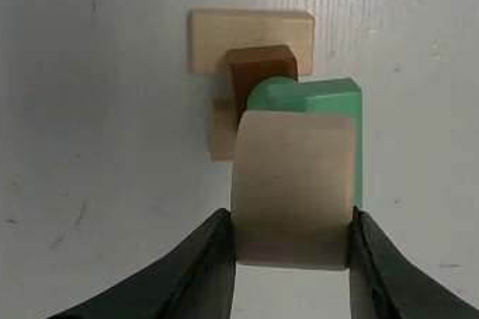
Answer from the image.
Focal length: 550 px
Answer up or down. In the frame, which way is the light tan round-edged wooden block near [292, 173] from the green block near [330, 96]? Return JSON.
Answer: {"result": "down"}
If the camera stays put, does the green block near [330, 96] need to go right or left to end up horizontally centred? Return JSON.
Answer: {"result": "left"}
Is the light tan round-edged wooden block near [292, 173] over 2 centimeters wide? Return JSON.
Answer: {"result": true}
